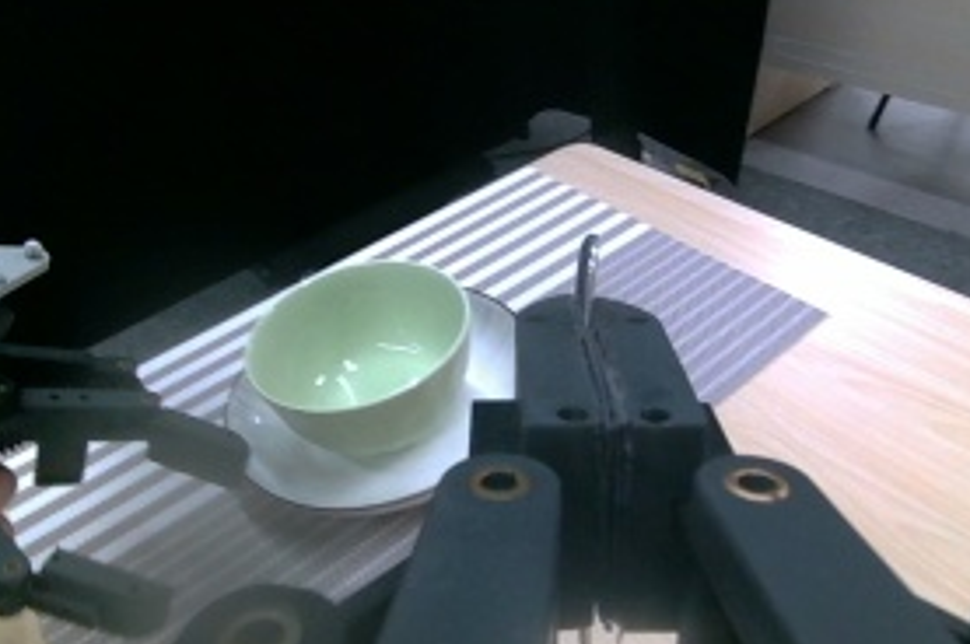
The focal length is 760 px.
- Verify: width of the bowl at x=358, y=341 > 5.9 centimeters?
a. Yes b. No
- a
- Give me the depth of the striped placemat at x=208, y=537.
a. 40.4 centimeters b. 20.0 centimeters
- a
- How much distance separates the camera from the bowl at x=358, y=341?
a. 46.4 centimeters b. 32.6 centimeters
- a
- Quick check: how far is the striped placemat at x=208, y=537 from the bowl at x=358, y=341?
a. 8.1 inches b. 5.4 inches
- b
